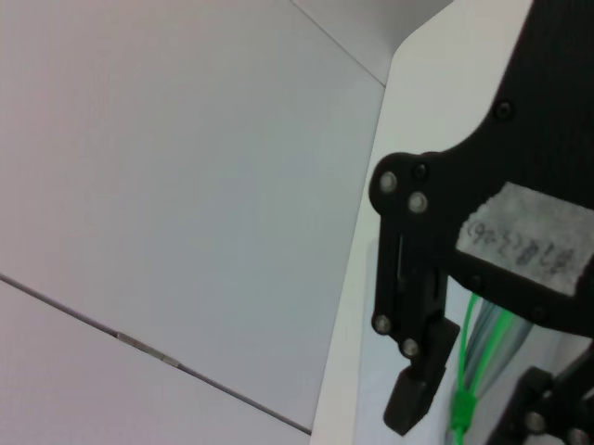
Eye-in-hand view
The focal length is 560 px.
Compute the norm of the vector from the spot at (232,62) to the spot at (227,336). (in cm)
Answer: 25.0 centimeters
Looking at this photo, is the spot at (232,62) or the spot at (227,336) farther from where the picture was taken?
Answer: the spot at (232,62)
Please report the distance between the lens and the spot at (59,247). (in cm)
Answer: 35.2 centimeters
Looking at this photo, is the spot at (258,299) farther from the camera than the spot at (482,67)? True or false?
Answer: false
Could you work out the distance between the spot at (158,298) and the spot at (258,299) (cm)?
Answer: 8.4 centimeters
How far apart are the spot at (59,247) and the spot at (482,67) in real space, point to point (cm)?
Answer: 38.0 centimeters
